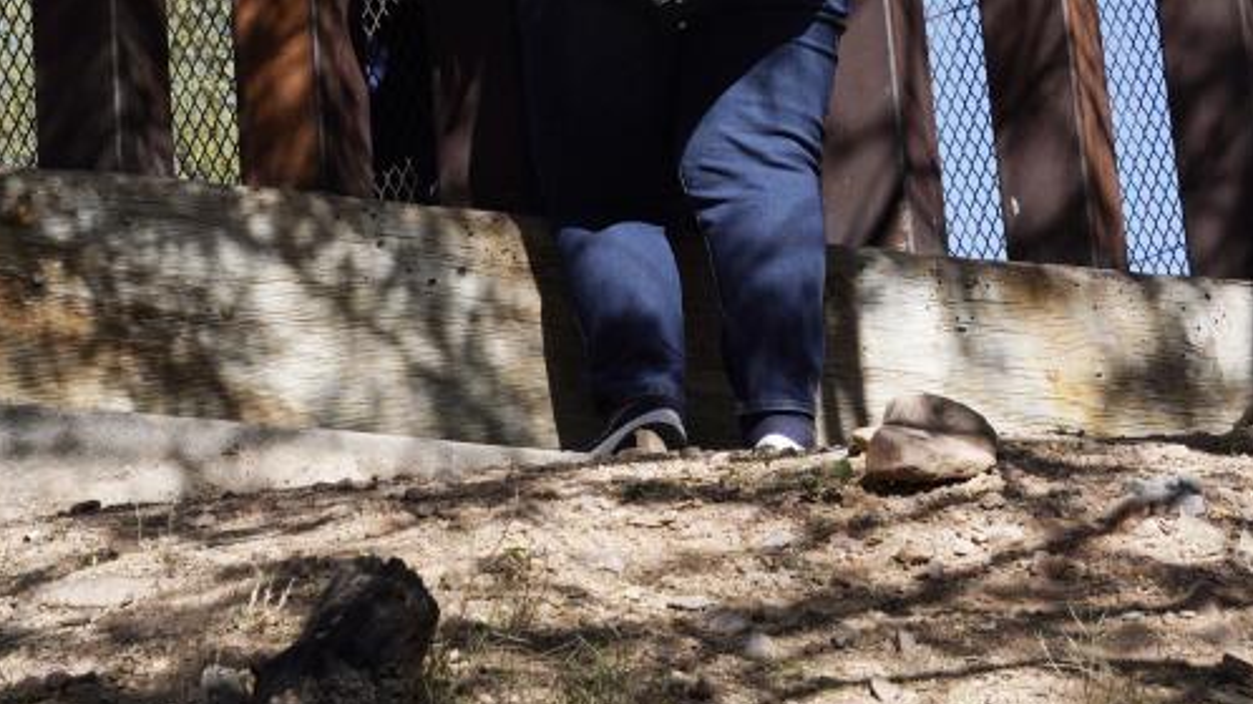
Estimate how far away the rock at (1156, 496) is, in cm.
402.3
